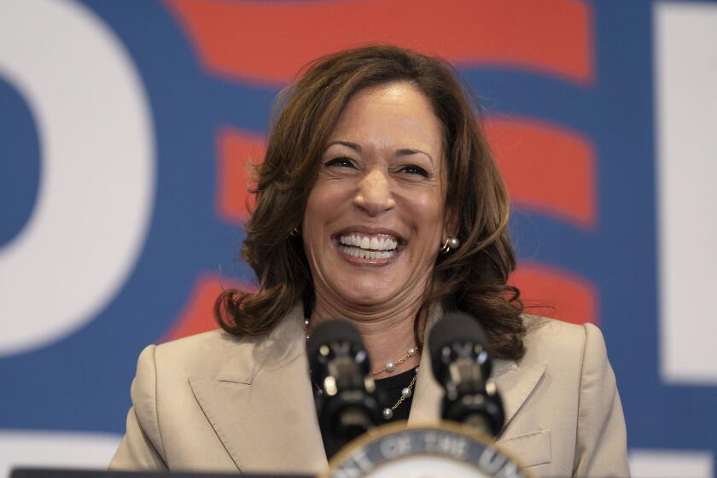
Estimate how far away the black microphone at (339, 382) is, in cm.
442.9
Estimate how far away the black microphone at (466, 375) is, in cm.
442.7
